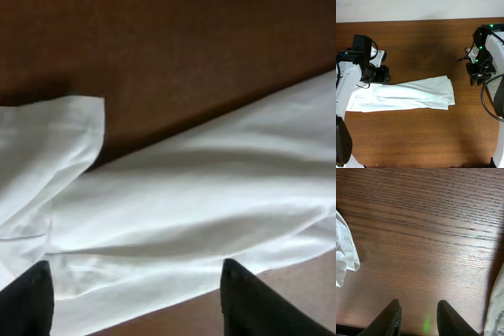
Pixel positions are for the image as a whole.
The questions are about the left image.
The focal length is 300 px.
Question: Robot, is the white garment at (231, 186) under 200 millimetres from your finger tips? Yes or no?
Answer: yes

